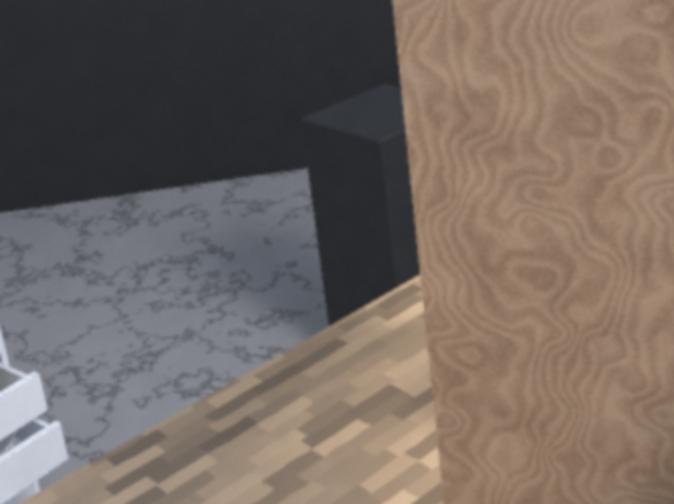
Query: Let me know the depth of the surface at [527, 21].
A) 8.1 centimetres
B) 45.0 centimetres
C) 14.3 centimetres
D) 25.4 centimetres
Result: B)
Query: From this vantage point, how far off is the surface at [503, 359]?
A) 74.7 centimetres
B) 52.4 centimetres
Result: B)
Query: Which of the surface at [614, 408] or the surface at [422, 468] is the shorter distance from the camera?
A) the surface at [614, 408]
B) the surface at [422, 468]
Result: A)
Query: I want to know how far the surface at [519, 212] is from the camera.
A) 48.9 centimetres
B) 27.3 centimetres
Result: A)
Query: Please give distance of the surface at [568, 255] from the surface at [519, 212].
A) 2.6 centimetres
B) 4.7 centimetres
Result: A)
Query: i need the depth for the surface at [568, 255]
A) 28.0 centimetres
B) 49.2 centimetres
Result: B)
Query: what depth is the surface at [604, 246] at
A) 15.8 centimetres
B) 27.7 centimetres
C) 48.5 centimetres
Result: C)
Query: Please give distance of the surface at [614, 408] from the surface at [604, 246].
A) 4.0 centimetres
B) 28.9 centimetres
C) 7.7 centimetres
D) 14.9 centimetres
Result: C)
